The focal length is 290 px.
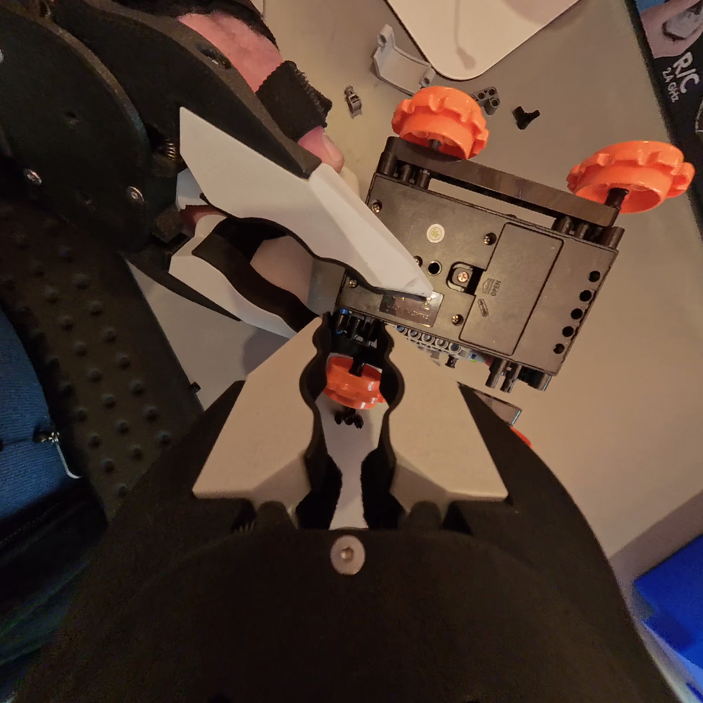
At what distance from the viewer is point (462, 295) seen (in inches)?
4.89

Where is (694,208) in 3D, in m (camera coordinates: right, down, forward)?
(0.265, -0.111, 0.228)

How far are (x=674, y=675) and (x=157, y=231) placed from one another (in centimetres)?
49.1

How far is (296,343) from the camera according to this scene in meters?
0.111

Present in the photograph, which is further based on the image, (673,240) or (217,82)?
(673,240)

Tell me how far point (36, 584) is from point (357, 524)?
19.9 centimetres

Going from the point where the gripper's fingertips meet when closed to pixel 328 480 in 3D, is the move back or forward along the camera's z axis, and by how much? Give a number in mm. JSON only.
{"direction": "forward", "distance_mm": 89}

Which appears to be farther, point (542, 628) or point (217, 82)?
point (217, 82)

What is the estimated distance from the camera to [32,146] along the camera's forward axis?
4.01 inches

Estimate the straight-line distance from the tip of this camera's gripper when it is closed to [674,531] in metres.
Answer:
0.321

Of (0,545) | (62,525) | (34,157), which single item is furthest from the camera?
(62,525)

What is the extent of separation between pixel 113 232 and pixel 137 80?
6.2 cm

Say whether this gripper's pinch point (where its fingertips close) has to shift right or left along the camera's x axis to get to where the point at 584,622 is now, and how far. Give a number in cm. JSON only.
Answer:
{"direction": "right", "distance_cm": 3.3}

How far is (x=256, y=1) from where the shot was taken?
219 mm

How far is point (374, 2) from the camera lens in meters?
0.222

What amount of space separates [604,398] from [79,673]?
1.016 feet

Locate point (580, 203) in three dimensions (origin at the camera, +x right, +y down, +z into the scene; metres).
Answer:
(0.090, -0.058, 0.116)

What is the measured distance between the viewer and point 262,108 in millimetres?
86

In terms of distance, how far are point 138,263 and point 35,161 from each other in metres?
0.045

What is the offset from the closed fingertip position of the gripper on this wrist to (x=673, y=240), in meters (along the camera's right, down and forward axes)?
(0.250, -0.071, 0.077)

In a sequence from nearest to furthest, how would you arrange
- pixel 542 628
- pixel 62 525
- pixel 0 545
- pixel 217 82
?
pixel 542 628 → pixel 217 82 → pixel 0 545 → pixel 62 525

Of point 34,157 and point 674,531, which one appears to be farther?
point 674,531

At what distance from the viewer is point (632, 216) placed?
0.228 metres

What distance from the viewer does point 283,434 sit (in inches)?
2.96

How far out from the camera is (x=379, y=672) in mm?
38

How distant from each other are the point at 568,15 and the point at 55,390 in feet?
1.553

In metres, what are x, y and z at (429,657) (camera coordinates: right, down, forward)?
(0.010, 0.041, 0.039)
